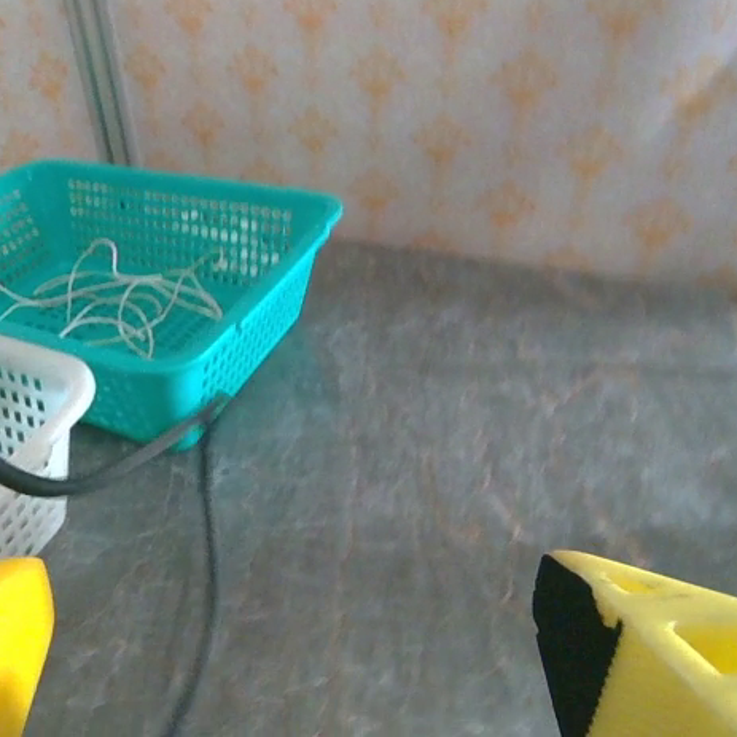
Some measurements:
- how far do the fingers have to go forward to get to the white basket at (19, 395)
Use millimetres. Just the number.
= 255
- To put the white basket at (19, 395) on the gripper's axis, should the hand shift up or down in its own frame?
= down
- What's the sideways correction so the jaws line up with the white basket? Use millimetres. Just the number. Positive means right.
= -160
